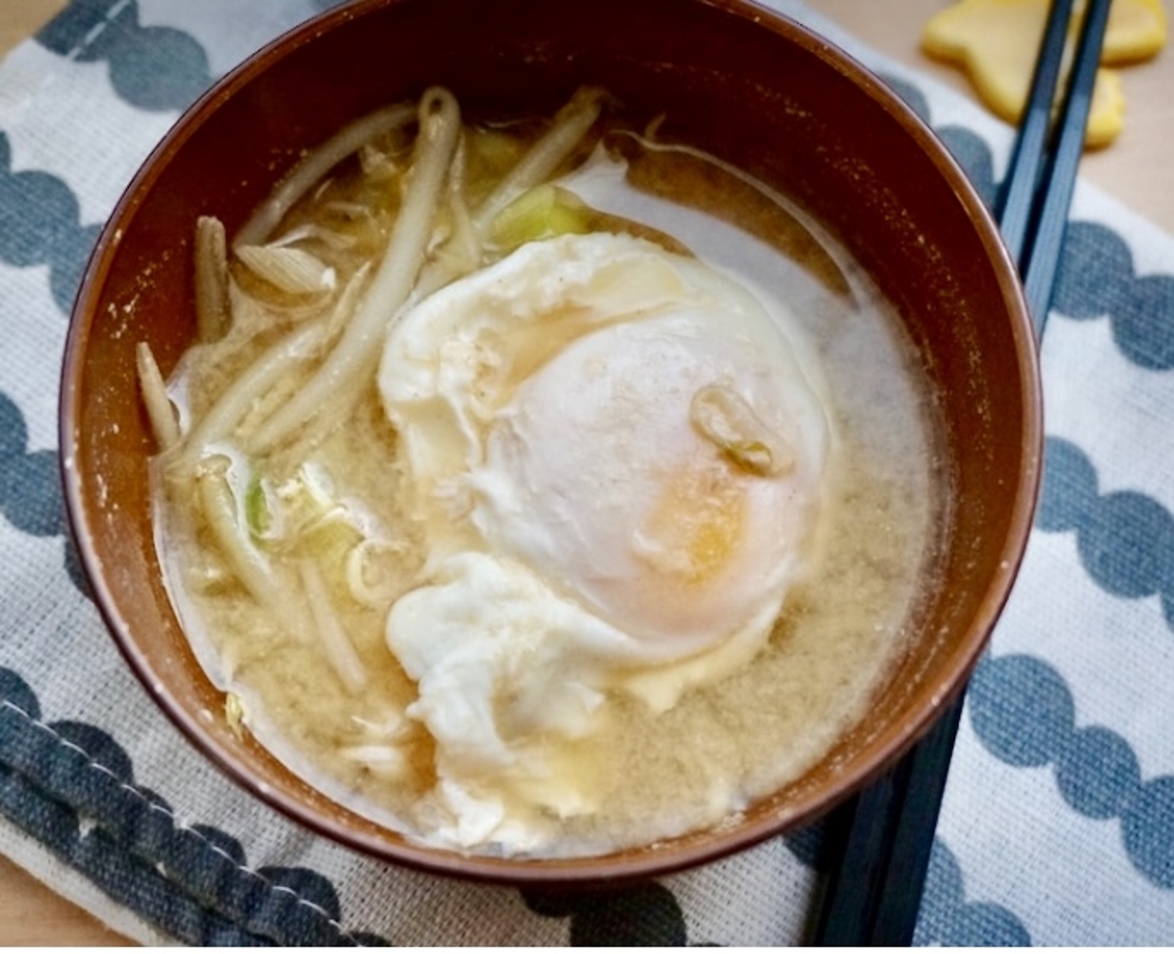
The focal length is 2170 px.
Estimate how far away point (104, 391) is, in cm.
26.0
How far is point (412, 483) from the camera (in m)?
0.27
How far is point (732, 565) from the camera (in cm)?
26.4
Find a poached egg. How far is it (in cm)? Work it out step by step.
Pixel: (591, 507)
Opposite edges: (482, 848), (668, 253)
Size in pixels = sqrt((668 - 482)^2 + (848 - 253)^2) = 623 px
Physical size ≈ 7.6 cm
Distance from the camera = focal length * physical size / size in pixels = 2170 * 7.6 / 623 = 26.5 cm
